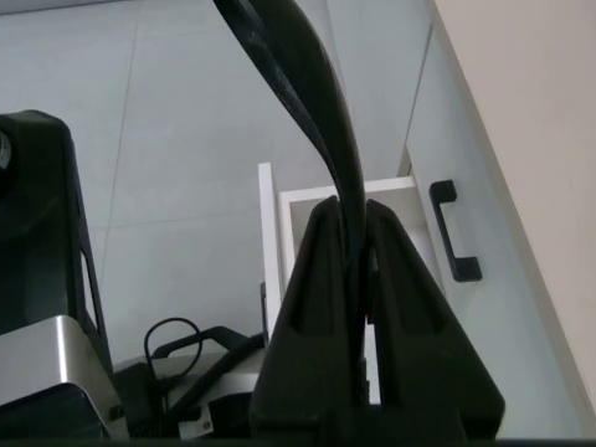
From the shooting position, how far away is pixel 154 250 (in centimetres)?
118.2

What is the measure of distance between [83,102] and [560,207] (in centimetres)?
164.2

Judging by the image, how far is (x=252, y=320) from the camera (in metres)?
1.038

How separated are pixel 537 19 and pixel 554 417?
0.956ft

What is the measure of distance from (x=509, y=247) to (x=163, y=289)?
1.003m

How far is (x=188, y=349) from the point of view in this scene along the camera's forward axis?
81.8 centimetres

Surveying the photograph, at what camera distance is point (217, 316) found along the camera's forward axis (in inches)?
41.76

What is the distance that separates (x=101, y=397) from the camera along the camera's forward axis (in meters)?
0.301

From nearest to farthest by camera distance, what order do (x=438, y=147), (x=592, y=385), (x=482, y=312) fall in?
(x=592, y=385) → (x=482, y=312) → (x=438, y=147)

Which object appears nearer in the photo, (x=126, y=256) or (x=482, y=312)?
(x=482, y=312)

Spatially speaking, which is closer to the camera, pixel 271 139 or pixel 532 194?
pixel 532 194

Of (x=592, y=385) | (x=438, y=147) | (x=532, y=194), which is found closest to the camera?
(x=592, y=385)

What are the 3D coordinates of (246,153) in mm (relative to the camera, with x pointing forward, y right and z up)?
(1275, -162, 217)

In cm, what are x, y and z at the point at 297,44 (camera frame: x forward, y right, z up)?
(9.1, 0.0, 4.0)

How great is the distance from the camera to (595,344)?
0.643 ft

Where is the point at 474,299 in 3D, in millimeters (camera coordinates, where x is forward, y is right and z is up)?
(361, 162, -71)

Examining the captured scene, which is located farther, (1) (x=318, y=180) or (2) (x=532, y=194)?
(1) (x=318, y=180)

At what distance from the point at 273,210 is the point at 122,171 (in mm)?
971

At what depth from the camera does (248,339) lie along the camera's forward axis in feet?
2.563

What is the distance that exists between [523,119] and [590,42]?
100 millimetres

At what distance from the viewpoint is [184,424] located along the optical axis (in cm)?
75.4

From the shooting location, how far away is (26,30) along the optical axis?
175.5cm

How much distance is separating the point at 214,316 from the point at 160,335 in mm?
142
